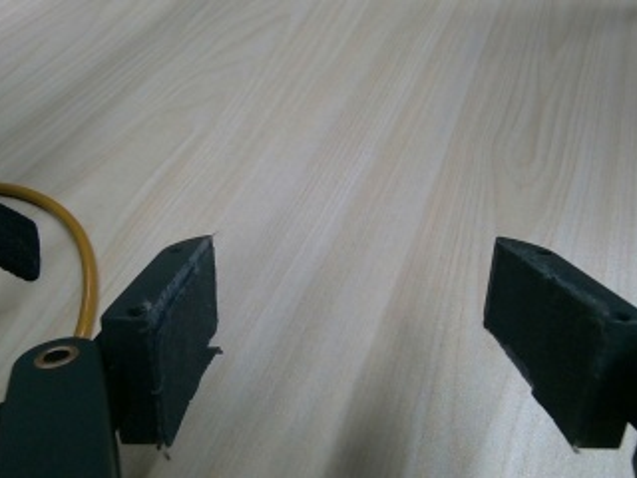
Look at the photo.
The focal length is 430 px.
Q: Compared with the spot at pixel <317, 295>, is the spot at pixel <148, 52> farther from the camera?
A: Yes.
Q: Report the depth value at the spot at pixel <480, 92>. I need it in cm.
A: 23.7 centimetres.
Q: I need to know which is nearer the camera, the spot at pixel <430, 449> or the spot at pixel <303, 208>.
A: The spot at pixel <430, 449>.
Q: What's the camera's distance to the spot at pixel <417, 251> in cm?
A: 17.6 centimetres.
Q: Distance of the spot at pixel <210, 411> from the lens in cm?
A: 14.1 centimetres.
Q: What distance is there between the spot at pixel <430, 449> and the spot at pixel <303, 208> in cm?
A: 10.6 centimetres.
